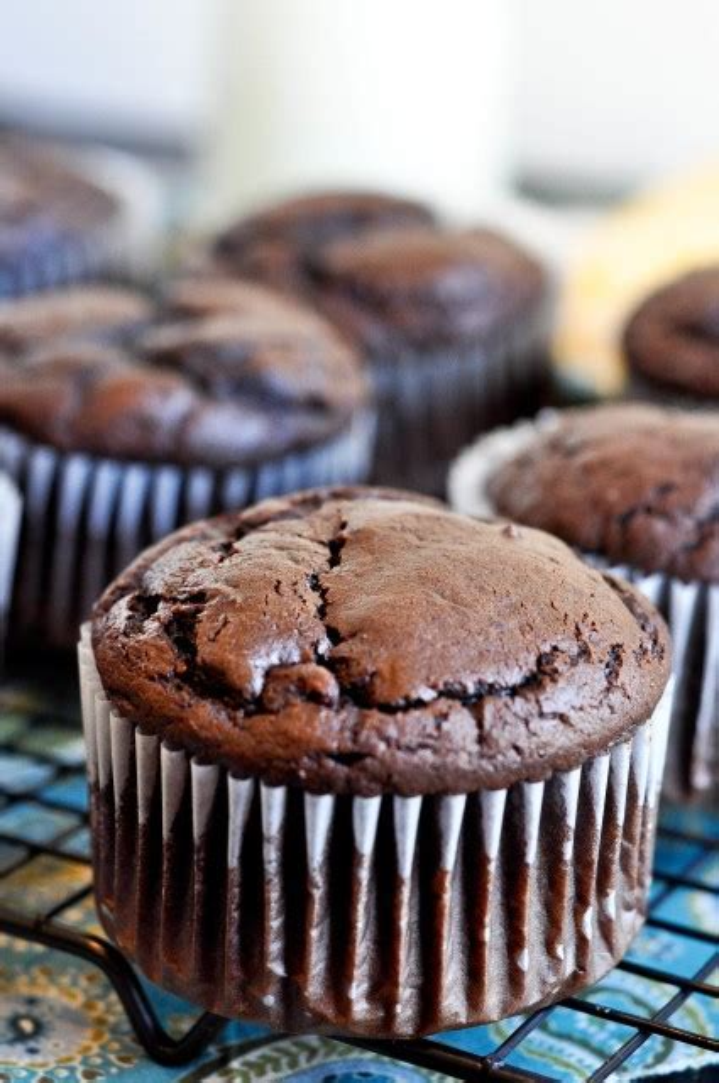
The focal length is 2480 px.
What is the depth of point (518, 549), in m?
0.309
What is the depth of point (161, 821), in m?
0.294
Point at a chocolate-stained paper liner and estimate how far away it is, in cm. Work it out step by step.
Position in the image: (364, 882)
Edges: (95, 872), (643, 897)
Span in pixels = √((643 − 95)² + (897 − 872)²) = 549 px
Physical span ≈ 6.4 cm
Depth = focal length × physical span ÷ span in pixels = 2480 × 6.4 ÷ 549 = 28.9 cm
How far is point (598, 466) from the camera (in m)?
0.364
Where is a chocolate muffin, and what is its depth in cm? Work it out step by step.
Position in the image: (369, 764)
Edges: (90, 738), (653, 789)
Span in pixels = √((653 − 90)² + (789 − 738)²) = 565 px
Physical span ≈ 6.6 cm
Depth = focal length × physical span ÷ span in pixels = 2480 × 6.6 ÷ 565 = 29.0 cm
